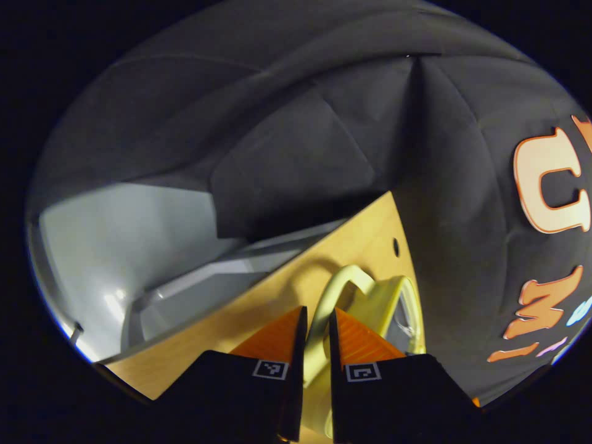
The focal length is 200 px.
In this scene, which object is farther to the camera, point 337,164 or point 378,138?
point 337,164

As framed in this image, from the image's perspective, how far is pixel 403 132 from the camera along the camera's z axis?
1.558 ft

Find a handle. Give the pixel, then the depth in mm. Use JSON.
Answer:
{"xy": [332, 296], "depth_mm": 138}

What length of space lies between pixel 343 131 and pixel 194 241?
2.404ft

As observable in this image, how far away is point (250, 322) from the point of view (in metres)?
0.127

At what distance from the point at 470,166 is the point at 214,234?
983 millimetres

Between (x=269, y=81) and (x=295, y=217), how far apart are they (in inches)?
22.16

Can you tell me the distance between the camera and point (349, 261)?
0.261 metres

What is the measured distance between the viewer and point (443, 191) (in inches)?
17.68

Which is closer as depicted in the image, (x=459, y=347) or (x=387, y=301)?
(x=387, y=301)

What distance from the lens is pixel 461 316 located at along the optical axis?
0.465 meters

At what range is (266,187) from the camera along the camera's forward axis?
706 millimetres

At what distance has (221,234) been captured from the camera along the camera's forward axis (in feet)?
2.783

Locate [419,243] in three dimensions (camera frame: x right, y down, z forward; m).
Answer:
(0.406, 0.082, 0.556)

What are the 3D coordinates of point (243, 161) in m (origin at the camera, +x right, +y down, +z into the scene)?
(-0.191, -0.240, 0.654)

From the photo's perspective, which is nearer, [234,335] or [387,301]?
[234,335]

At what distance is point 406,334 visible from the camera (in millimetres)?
273

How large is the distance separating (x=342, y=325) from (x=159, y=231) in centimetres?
79.7
